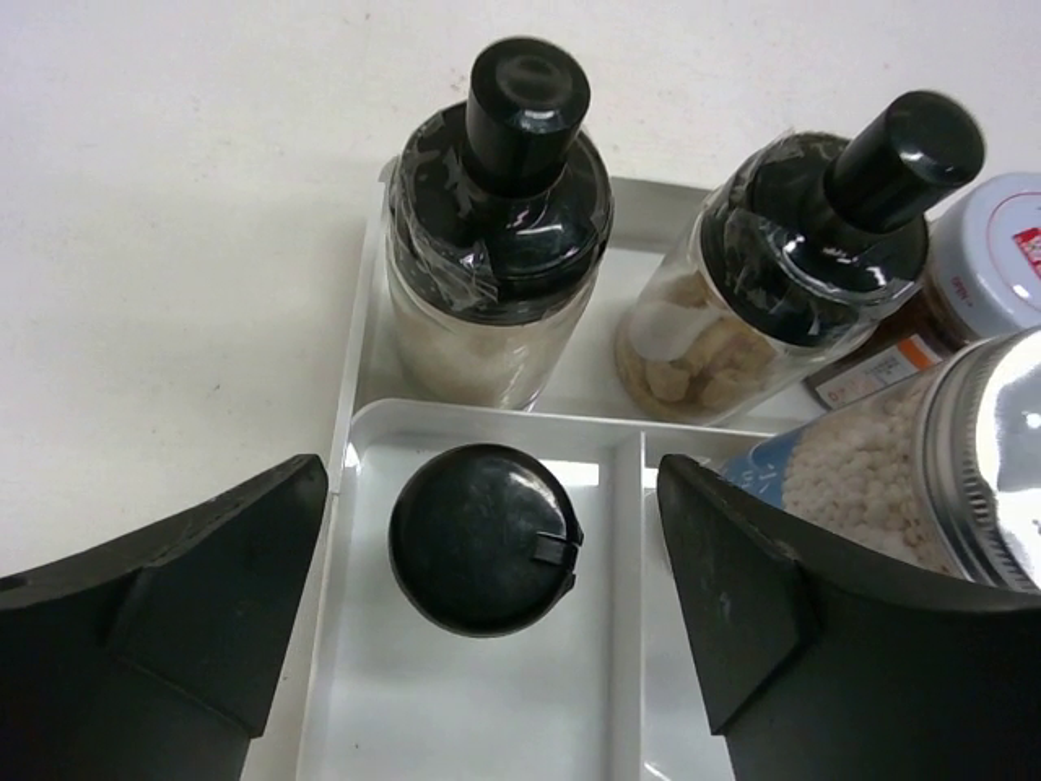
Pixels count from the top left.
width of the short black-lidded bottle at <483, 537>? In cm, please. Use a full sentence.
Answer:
Measured across, the short black-lidded bottle at <483, 537> comes to 4.1 cm.
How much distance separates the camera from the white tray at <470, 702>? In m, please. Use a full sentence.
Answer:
From the viewpoint of this photo, the white tray at <470, 702> is 0.221 m away.
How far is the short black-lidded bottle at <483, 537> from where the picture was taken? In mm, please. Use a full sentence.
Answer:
Measured from the camera, the short black-lidded bottle at <483, 537> is 134 mm away.
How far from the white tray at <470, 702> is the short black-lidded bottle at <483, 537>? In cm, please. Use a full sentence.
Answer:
The white tray at <470, 702> lies at a distance from the short black-lidded bottle at <483, 537> of about 11.6 cm.
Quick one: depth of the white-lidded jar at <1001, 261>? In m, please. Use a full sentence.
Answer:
The white-lidded jar at <1001, 261> appears at a camera distance of 0.189 m.
